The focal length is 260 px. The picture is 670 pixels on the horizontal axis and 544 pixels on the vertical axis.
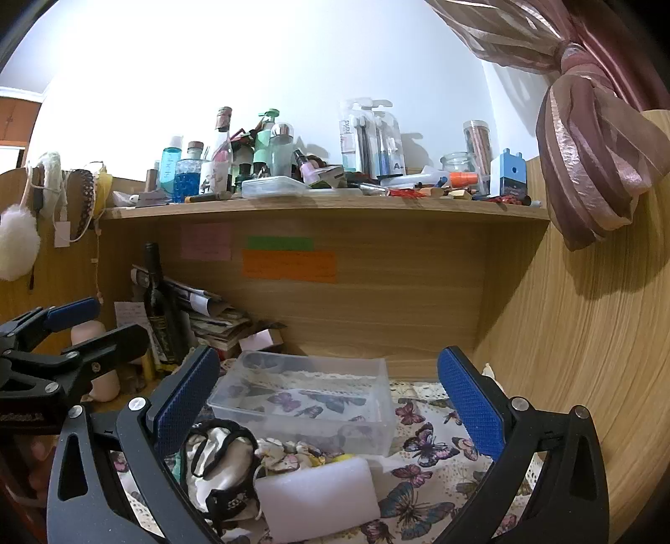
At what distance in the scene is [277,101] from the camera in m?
0.499

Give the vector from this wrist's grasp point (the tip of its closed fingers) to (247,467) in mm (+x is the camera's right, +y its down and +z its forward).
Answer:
(-89, 169, 87)

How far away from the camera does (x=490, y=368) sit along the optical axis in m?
0.387

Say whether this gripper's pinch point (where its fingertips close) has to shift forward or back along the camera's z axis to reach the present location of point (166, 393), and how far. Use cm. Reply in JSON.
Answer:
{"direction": "back", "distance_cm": 6.0}

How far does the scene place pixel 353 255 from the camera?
0.515m

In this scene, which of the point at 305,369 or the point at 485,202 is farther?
the point at 305,369

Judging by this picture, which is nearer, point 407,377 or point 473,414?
point 473,414

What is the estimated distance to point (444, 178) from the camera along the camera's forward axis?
0.285 meters

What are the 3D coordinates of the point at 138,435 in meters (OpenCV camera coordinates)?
(-0.052, 0.043, 0.047)

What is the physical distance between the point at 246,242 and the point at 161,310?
0.769 ft

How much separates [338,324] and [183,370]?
1.547 ft

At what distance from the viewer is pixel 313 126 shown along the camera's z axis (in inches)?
19.64

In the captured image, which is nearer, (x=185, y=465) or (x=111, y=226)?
(x=185, y=465)

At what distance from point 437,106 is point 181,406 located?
2.105 feet

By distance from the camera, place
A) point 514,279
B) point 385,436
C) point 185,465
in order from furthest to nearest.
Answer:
point 514,279
point 385,436
point 185,465

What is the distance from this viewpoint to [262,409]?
1.312ft

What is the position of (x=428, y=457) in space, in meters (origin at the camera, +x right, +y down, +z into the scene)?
(0.143, 0.255, 0.282)

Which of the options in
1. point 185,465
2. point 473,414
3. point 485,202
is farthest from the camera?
point 485,202

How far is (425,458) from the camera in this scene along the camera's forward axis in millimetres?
283

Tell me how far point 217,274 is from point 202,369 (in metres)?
0.524

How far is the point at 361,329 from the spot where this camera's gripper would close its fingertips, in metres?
0.420

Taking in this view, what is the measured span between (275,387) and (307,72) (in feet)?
2.316

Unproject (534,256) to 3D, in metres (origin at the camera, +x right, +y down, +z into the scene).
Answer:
(0.305, -0.031, 0.291)

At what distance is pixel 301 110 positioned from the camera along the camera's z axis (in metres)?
0.496

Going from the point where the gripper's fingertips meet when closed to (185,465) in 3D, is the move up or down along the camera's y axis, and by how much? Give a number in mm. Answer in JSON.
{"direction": "down", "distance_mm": 172}

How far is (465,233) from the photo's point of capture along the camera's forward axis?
46.9cm

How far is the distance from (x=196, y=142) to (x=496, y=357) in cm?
65.5
